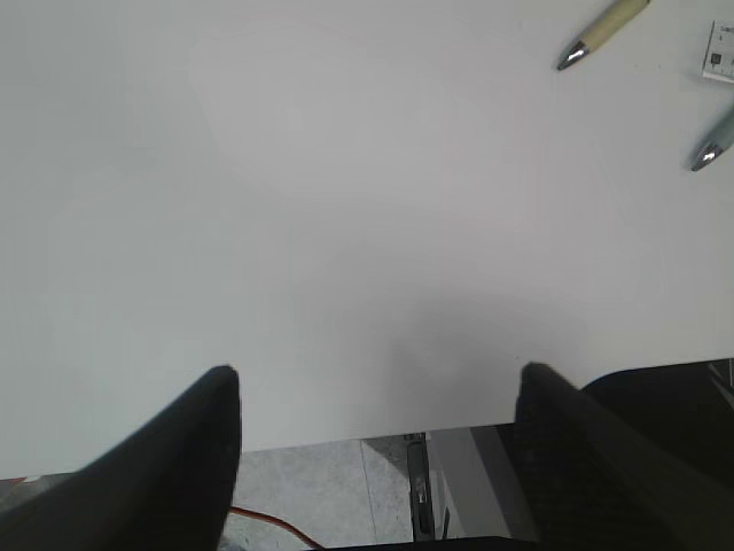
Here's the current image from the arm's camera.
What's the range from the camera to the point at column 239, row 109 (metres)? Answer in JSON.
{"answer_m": 0.313}
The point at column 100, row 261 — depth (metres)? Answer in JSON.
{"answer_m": 0.327}
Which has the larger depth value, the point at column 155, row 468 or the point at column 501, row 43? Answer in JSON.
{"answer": "point at column 501, row 43"}
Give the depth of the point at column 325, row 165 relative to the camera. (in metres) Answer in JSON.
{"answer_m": 0.316}
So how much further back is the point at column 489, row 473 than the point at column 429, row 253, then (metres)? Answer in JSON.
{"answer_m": 0.513}
